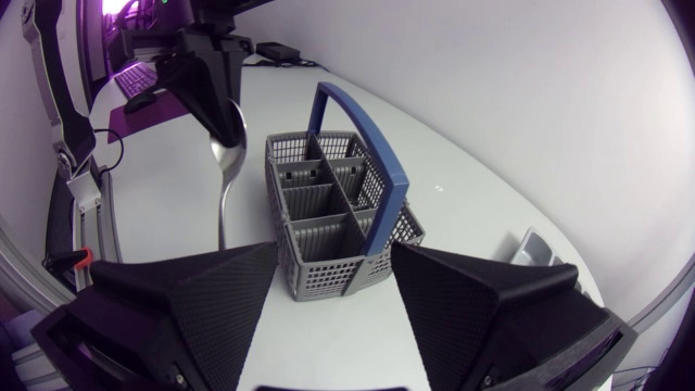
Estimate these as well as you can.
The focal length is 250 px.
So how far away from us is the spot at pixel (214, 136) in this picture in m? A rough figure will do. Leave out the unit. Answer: 0.19
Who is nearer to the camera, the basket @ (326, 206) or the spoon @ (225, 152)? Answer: spoon
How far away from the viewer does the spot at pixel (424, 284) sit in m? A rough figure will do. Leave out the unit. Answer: 0.07
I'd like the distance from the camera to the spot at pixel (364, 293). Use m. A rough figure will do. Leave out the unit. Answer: 0.32
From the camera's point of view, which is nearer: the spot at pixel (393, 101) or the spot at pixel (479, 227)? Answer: spot at pixel (479, 227)
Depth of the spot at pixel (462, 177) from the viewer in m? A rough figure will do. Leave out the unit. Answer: 0.59
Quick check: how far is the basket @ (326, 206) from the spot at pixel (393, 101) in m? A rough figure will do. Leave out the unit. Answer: 0.65
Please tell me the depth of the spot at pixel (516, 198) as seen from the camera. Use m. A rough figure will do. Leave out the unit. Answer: 0.58
